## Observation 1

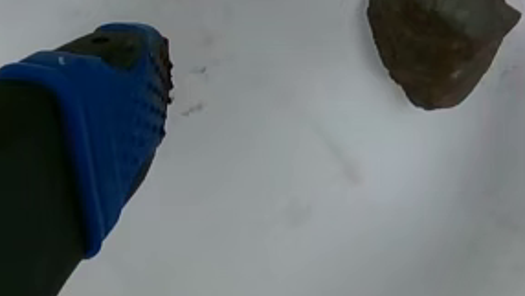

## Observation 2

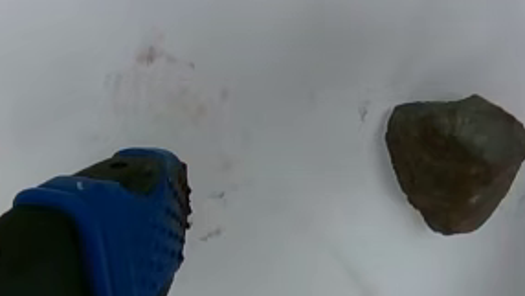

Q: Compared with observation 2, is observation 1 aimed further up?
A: No.
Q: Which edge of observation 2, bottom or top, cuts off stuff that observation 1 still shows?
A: Bottom.
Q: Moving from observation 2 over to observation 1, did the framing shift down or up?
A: Down.
